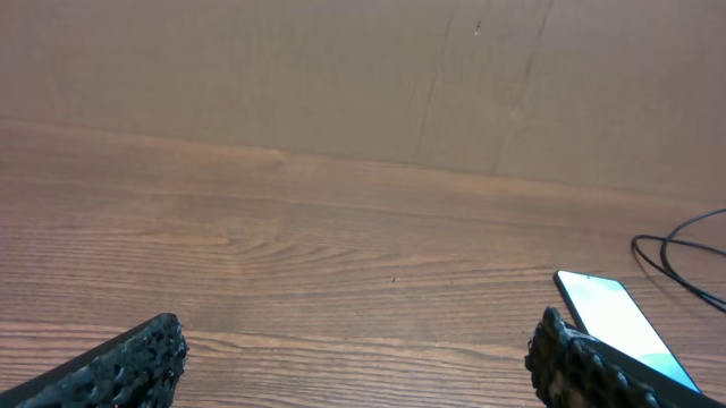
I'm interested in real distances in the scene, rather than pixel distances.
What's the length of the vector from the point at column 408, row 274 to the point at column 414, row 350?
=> 95mm or so.
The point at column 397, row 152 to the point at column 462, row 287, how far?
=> Looks like 309mm.
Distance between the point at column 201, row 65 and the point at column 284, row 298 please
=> The distance is about 398mm.
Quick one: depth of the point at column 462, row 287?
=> About 380mm from the camera.
